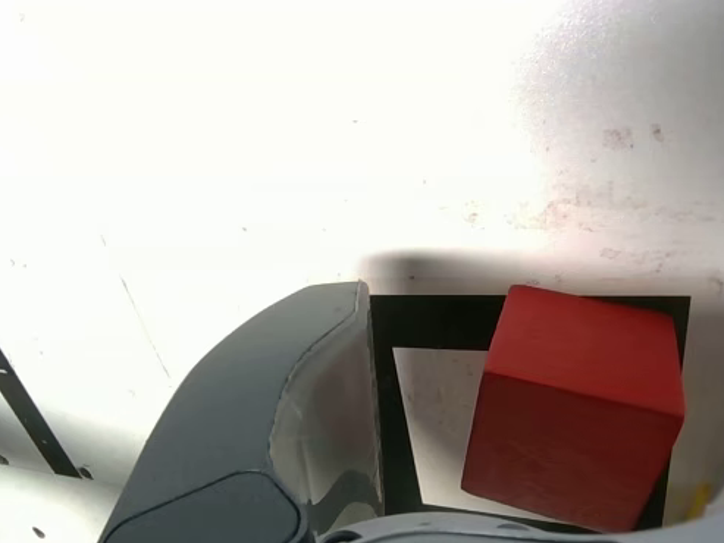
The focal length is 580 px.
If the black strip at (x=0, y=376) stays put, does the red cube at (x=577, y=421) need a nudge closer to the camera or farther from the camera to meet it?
farther
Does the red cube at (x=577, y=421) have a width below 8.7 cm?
yes
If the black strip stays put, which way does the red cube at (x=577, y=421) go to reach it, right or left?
left
